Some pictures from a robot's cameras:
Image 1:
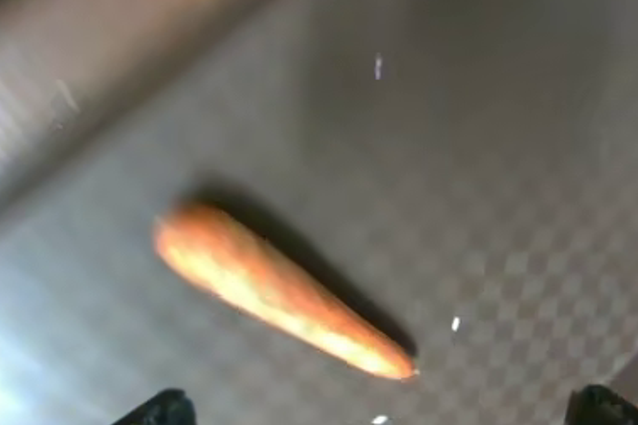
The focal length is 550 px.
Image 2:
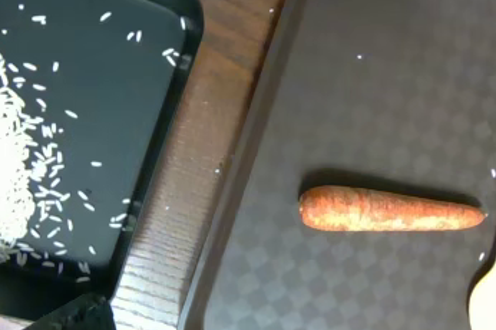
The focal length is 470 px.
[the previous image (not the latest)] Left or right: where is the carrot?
Left
